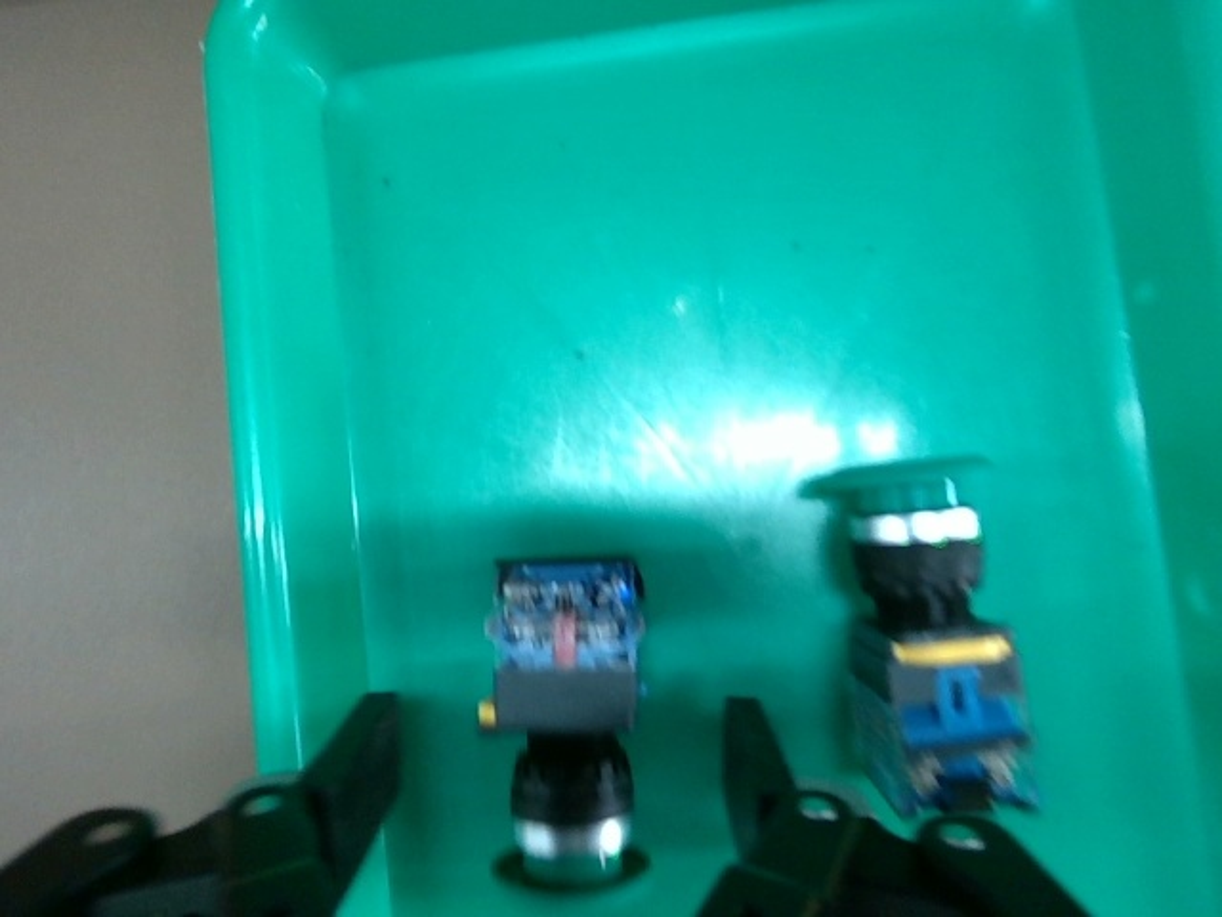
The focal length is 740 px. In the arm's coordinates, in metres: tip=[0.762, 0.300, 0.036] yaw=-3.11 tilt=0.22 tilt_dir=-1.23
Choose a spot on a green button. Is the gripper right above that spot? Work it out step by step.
Green button: pixel (566, 698)
Where the gripper would land: (571, 721)
Offset right in the picture ≈ -0.001 m
Offset up in the picture ≈ 0.005 m
Picture right, in the arm's axes = (cos(yaw), sin(yaw)) = (cos(-3.11), sin(-3.11)) = (-1.000, -0.032)
Picture up, in the arm's axes = (-sin(yaw), cos(yaw)) = (0.032, -1.000)
Move = offset right × picture right + offset up × picture up = -0.001 × (-1.000, -0.032) + 0.005 × (0.032, -1.000) = (0.001, -0.005) m
New position = tip + move = (0.762, 0.300) + (0.001, -0.005) = (0.763, 0.295) m
Length of the move = √(0.001² + (-0.005)²) = 0.005 m
Lined up (within 0.02 m)? 0.005 < 0.02, so yes
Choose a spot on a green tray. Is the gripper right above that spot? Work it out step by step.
Green tray: pixel (724, 232)
Where the gripper would land: (571, 721)
Offset right in the picture ≈ 0.041 m
Offset up in the picture ≈ 0.127 m
Picture right, in the arm's axes = (cos(yaw), sin(yaw)) = (cos(-3.11), sin(-3.11)) = (-1.000, -0.032)
Picture up, in the arm's axes = (-sin(yaw), cos(yaw)) = (0.032, -1.000)
Move = offset right × picture right + offset up × picture up = 0.041 × (-1.000, -0.032) + 0.127 × (0.032, -1.000) = (-0.037, -0.128) m
New position = tip + move = (0.762, 0.300) + (-0.037, -0.128) = (0.725, 0.172) m
Length of the move = √((-0.037)² + (-0.128)²) = 0.133 m
Lined up (within 0.02 m)? 0.133 ≥ 0.02, so no
